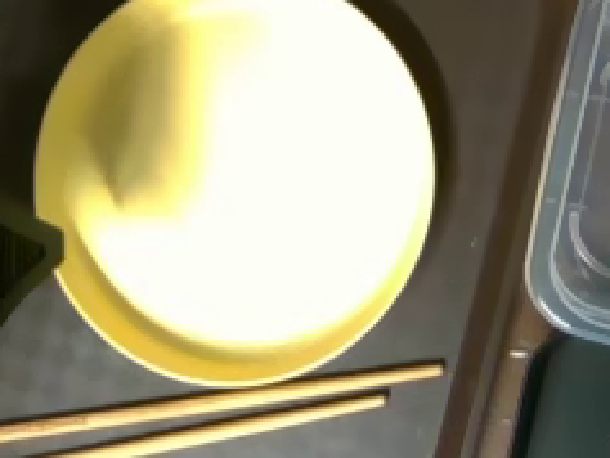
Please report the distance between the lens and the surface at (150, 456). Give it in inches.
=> about 15.8 inches
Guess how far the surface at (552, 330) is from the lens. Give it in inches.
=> about 14.2 inches
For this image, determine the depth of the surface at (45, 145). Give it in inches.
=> about 15.8 inches
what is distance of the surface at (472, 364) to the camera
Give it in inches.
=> about 14.5 inches
